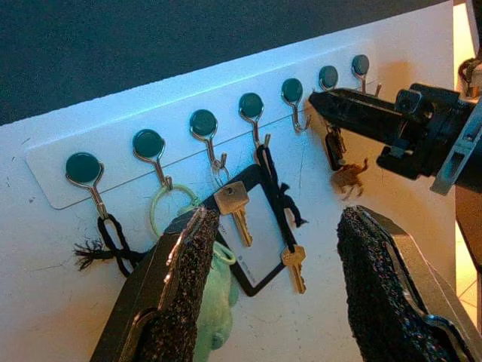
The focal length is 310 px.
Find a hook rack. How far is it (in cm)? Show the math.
Position in the image: (291, 88)
Edges: (288, 79), (302, 131)
Size in pixels = √((302 - 288)² + (131 - 79)²) = 54 px
Real size ≈ 4.7 cm
Distance from the camera = focal length · real size / size in pixels = 310 · 4.7 / 54 = 27.0 cm
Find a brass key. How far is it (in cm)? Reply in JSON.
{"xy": [231, 199], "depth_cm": 23.8}
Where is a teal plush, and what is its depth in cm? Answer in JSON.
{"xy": [215, 337], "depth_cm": 21.8}
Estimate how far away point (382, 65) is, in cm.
31.0
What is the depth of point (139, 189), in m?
0.216
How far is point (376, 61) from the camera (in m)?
0.306
